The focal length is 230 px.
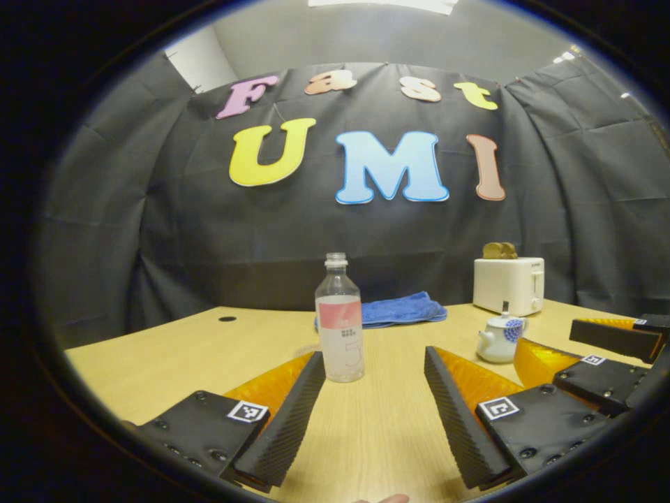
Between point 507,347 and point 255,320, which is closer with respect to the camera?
point 507,347

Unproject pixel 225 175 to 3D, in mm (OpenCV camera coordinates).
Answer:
(-447, -336, 763)

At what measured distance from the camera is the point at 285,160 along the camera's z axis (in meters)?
0.741

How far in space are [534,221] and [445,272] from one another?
480 millimetres

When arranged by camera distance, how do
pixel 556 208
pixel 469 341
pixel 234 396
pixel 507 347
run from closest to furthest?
pixel 234 396 < pixel 507 347 < pixel 469 341 < pixel 556 208

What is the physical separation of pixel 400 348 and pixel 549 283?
2.505 ft

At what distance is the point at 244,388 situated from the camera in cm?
8.9

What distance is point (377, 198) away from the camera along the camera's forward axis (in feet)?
2.262

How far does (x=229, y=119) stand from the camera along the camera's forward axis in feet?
2.647

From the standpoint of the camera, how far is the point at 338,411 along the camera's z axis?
0.662ft

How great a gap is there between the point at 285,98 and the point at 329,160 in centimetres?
49.5

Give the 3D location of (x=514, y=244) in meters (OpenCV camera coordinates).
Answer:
(0.651, -0.032, 0.624)

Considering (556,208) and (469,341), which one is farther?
(556,208)

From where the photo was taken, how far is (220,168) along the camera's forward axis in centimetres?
77.0

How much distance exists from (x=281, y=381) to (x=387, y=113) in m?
0.959

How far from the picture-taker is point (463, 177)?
2.161ft

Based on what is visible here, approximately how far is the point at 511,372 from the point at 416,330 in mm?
273

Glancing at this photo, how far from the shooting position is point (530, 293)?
0.366 m

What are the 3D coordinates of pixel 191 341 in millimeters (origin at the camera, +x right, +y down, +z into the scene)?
(-351, 232, 407)

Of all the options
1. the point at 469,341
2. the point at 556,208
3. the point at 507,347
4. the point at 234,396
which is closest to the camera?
the point at 234,396

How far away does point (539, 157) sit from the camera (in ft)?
2.030

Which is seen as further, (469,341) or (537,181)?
(537,181)

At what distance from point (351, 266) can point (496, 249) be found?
17.43 inches
